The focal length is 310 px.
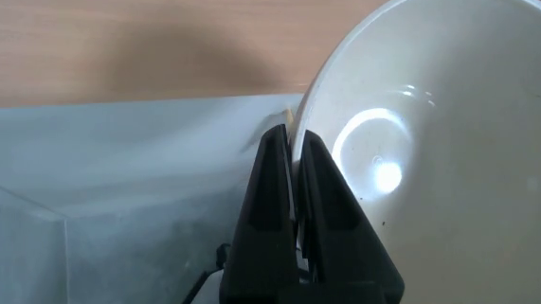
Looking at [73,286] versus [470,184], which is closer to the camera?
[470,184]

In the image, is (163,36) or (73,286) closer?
(163,36)

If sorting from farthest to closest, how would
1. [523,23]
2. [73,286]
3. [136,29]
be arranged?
[73,286] → [136,29] → [523,23]

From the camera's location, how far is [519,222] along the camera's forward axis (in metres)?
0.15

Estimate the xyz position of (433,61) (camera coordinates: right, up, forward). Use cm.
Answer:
(8.2, 4.6, 15.4)

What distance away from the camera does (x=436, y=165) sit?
0.18 metres

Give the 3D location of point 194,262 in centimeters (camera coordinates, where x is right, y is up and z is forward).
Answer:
(-22.8, -33.4, 92.1)

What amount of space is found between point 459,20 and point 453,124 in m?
0.06

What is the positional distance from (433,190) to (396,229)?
0.101 feet

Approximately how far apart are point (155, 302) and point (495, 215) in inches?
36.06

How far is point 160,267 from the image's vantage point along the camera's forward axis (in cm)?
88.2

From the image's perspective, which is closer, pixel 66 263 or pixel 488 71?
pixel 488 71

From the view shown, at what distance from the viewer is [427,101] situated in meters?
0.17

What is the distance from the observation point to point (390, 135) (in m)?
0.17

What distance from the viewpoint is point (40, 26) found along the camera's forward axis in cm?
20.6

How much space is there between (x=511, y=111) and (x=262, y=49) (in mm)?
180

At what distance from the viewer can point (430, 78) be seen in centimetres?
16.0

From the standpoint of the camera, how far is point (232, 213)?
99.6 cm

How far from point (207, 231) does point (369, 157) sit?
0.86 m

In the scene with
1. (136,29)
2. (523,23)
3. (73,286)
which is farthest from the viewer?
(73,286)

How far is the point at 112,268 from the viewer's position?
0.84 m

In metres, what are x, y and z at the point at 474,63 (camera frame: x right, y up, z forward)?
(0.101, 0.044, 0.152)

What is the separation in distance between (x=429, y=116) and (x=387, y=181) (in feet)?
0.14
